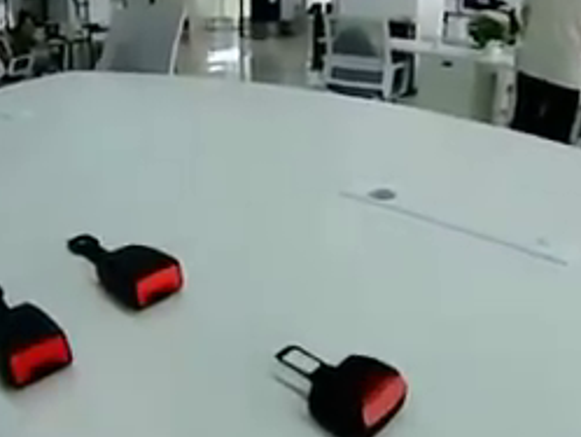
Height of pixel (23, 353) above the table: 26 mm
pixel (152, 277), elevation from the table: 26 mm
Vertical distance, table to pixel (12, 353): 28 mm
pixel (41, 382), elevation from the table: 0 mm
